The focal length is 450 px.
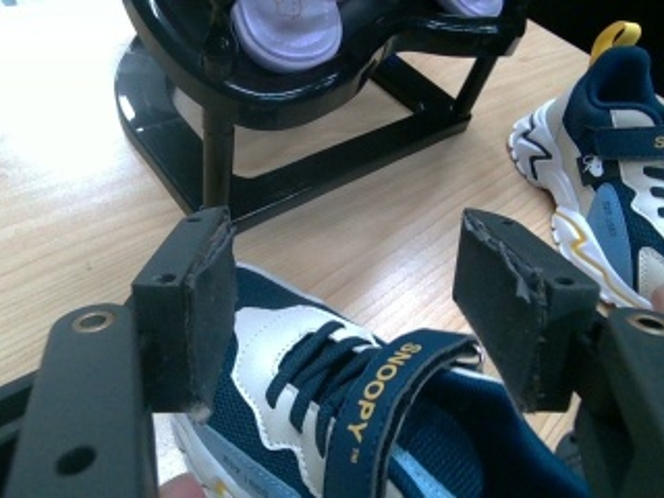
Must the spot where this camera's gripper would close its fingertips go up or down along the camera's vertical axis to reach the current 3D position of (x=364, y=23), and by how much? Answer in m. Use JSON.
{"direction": "up", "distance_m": 0.120}

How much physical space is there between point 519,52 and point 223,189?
1.464ft

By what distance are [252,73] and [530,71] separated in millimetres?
416

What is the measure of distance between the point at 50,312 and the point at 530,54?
0.555m

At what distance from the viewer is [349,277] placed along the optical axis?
0.281m

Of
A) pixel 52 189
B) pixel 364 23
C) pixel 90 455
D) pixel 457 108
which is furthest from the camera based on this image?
pixel 457 108

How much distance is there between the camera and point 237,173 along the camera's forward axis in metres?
0.314

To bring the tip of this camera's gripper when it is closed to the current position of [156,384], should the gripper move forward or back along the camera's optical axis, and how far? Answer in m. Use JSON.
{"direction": "back", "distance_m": 0.029}

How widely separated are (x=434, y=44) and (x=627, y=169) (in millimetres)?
153

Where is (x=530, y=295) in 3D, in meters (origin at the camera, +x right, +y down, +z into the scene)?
(0.036, 0.008, 0.082)

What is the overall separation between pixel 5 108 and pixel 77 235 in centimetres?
13.0

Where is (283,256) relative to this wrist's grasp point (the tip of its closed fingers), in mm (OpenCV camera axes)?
(-32, 9, 172)

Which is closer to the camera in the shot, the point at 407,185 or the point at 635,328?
the point at 635,328

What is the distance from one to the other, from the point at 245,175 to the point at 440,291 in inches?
6.06

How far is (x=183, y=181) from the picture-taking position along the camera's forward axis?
11.16 inches

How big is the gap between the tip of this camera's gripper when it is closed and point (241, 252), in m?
0.177

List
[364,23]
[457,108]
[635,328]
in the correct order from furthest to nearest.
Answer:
1. [457,108]
2. [364,23]
3. [635,328]

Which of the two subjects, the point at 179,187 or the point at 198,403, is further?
the point at 179,187

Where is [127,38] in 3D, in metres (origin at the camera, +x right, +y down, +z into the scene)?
(-0.179, -0.185, 0.387)

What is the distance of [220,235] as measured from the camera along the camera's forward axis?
9.8cm

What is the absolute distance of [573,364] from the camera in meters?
0.080

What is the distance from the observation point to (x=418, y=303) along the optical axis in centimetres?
28.0

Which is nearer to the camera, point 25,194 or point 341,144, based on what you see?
point 25,194

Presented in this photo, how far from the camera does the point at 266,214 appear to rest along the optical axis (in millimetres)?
290

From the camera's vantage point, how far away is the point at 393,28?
255 millimetres

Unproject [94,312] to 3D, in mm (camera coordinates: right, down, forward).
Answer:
(-40, 11, 75)

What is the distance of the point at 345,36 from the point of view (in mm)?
239
